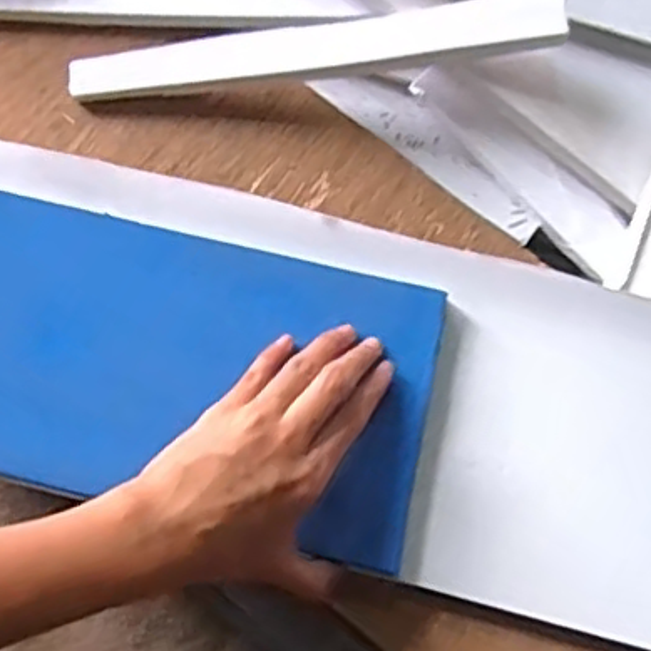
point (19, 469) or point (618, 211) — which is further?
point (618, 211)

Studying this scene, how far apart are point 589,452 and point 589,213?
0.140m

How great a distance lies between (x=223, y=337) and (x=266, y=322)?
0.084 feet

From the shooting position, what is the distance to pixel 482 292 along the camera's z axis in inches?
20.56

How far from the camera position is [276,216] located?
528 mm

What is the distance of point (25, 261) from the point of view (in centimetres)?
49.9

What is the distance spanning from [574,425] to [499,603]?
100mm

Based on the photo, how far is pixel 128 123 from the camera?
1.807 ft

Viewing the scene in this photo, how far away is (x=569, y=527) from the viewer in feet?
1.636

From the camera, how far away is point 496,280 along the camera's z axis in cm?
52.2

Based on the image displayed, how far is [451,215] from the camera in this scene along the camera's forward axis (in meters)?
0.561

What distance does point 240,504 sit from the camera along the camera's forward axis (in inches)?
16.67

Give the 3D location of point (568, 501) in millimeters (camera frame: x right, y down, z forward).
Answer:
(124, 90, 505)

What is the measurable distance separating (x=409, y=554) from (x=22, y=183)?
0.958 ft

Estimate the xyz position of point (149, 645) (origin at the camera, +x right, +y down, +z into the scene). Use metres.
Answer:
(-0.109, 0.197, 0.575)

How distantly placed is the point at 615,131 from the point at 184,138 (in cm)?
25.0

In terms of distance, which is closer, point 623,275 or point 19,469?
point 19,469

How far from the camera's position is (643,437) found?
1.655ft

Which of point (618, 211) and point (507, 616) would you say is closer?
point (507, 616)

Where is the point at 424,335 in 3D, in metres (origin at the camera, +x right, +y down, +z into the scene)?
(0.052, 0.005, 0.512)

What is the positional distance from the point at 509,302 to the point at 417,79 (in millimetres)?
152
